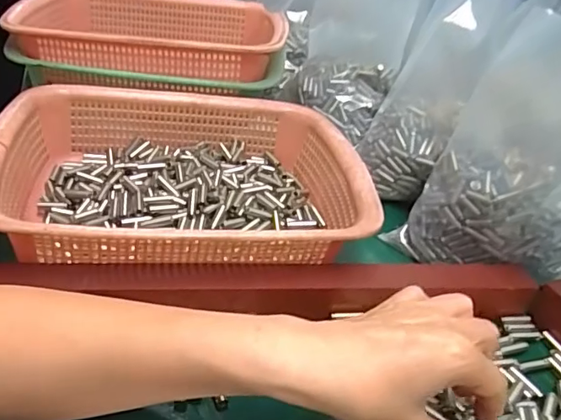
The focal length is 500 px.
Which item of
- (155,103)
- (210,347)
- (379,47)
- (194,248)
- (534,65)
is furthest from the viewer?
(379,47)

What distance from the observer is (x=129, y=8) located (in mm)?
651

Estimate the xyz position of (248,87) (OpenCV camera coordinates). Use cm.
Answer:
(-3.4, -12.6, 52.0)

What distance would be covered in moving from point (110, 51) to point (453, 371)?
1.359ft

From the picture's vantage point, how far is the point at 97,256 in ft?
1.099

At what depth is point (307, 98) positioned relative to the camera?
1.856 feet

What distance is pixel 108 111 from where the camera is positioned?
47.6 centimetres

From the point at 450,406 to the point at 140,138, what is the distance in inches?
13.93

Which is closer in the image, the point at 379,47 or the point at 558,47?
the point at 558,47

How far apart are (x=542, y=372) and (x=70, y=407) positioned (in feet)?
1.055

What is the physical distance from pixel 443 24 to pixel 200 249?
320mm

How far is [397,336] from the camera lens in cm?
26.0

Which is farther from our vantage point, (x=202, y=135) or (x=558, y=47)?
(x=202, y=135)

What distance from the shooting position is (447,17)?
479 millimetres

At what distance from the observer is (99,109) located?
47.2cm

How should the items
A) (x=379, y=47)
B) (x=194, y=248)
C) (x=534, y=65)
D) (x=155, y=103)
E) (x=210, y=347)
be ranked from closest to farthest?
1. (x=210, y=347)
2. (x=194, y=248)
3. (x=534, y=65)
4. (x=155, y=103)
5. (x=379, y=47)

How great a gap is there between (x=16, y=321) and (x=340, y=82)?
0.416 m

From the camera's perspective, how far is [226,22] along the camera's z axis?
672 mm

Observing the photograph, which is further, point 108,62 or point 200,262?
point 108,62

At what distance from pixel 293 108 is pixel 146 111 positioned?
0.147 m

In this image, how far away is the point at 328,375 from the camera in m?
0.240

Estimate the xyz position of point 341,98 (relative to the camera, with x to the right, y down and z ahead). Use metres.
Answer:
(0.064, -0.121, 0.555)

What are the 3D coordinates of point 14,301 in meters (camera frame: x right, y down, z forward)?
(-0.140, 0.048, 0.253)
